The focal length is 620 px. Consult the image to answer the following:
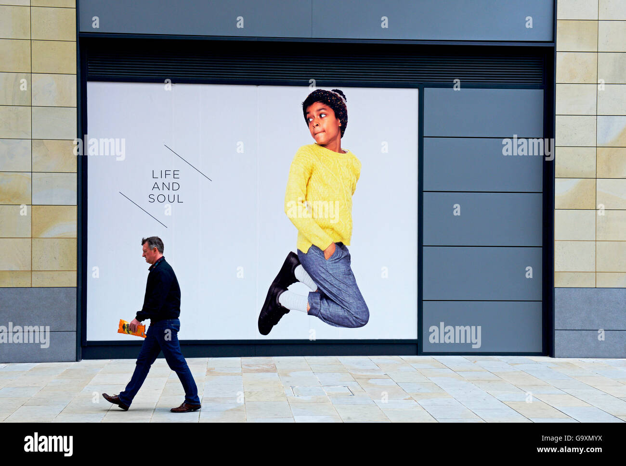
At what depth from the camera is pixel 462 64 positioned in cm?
1056

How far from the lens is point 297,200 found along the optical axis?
10180 millimetres

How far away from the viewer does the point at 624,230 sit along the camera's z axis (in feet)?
34.2

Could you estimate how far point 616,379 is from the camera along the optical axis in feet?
29.2

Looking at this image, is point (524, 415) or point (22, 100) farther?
point (22, 100)

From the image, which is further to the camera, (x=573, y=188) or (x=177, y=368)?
(x=573, y=188)

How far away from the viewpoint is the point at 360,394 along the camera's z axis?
7.84 m

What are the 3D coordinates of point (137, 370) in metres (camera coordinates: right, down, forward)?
(-1.97, 1.54, 7.00)

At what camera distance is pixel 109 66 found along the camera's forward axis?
33.2ft

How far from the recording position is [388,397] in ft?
25.2

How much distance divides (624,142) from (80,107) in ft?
29.3

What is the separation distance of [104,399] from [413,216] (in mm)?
5609

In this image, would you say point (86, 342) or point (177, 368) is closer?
point (177, 368)

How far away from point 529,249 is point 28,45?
8753mm

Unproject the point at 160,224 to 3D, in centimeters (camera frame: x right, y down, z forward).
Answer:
(-247, -14, 1008)

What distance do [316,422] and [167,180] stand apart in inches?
202

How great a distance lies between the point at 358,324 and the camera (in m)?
10.4

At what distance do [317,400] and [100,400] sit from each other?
8.57 ft

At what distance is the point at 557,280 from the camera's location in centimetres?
1041

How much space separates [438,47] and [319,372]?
573cm

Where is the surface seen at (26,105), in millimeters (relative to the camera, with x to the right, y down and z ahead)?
(-4464, -1994, 9695)
